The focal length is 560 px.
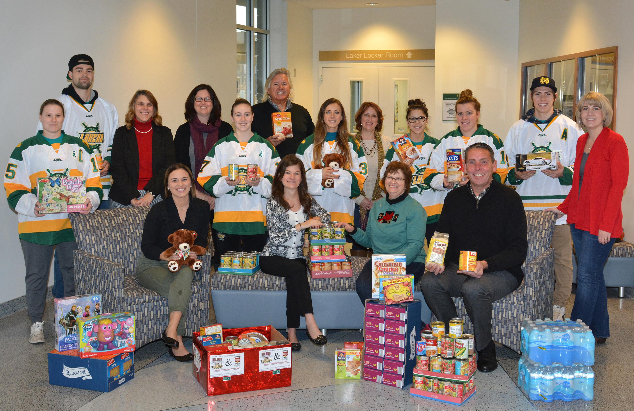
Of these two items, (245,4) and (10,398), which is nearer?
(10,398)

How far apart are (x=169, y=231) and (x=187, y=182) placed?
0.35m

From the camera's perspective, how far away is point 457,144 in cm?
433

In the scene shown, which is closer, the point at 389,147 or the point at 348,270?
the point at 348,270

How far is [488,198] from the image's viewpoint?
347 cm

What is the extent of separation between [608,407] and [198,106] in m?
3.53

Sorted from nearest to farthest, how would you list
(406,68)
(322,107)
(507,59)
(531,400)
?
(531,400) → (322,107) → (507,59) → (406,68)

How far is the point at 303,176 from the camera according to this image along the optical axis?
3.94 m

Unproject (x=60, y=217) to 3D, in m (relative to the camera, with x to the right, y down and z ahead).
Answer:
(-1.84, 0.08, 3.99)

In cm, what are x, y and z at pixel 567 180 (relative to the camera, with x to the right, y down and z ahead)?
(184, -18, 408)

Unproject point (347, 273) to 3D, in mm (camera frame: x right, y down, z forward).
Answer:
(206, 462, 3791)

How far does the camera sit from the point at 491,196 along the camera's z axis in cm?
347

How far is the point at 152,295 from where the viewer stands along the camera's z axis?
3555 millimetres

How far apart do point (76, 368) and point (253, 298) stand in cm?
119

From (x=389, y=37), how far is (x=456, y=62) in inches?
77.3

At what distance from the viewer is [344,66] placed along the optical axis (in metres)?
9.87

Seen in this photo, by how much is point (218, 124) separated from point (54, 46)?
5.13ft

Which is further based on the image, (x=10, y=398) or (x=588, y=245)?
(x=588, y=245)

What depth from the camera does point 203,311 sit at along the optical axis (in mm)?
3773

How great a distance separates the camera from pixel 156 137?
14.6 feet

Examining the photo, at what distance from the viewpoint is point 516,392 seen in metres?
3.05

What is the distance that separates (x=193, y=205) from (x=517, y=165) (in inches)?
93.6

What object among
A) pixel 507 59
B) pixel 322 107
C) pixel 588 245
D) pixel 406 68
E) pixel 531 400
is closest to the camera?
pixel 531 400
